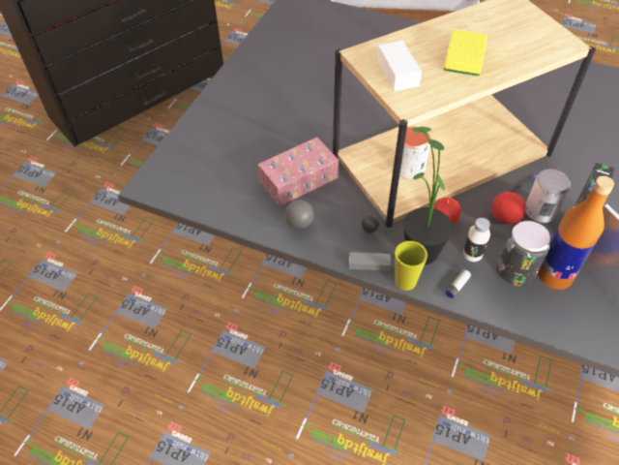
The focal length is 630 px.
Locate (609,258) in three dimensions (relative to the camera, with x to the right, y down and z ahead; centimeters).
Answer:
(61.0, 5.2, 127.3)

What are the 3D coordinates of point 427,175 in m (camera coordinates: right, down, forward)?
(0.290, -0.138, 1.531)

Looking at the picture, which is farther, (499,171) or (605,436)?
(605,436)

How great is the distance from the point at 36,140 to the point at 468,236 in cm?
194.3

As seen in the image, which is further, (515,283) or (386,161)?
(386,161)

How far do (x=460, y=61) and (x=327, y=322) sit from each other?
3.383 ft

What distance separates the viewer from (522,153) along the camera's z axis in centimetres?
157.4

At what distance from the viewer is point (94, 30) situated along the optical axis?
2.271 metres

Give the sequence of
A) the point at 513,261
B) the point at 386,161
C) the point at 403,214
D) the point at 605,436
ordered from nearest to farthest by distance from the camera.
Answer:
1. the point at 513,261
2. the point at 403,214
3. the point at 386,161
4. the point at 605,436

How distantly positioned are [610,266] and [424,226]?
38.5cm

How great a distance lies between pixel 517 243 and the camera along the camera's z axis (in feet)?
4.150

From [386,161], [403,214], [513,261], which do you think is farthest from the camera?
[386,161]

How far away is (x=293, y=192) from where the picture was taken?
149.1 cm

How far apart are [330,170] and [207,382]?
2.691 feet

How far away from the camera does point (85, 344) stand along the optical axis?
2.006 m

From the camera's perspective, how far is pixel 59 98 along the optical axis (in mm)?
2359

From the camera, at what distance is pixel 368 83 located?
127.8cm

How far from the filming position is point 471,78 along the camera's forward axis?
4.213ft

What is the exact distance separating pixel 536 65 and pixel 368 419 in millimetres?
1090

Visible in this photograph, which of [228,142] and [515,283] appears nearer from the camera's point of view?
[515,283]

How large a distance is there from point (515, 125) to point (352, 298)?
0.788 m

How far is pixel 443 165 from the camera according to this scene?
5.093 ft

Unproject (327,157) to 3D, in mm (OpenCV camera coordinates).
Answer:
(43, -180, 1506)
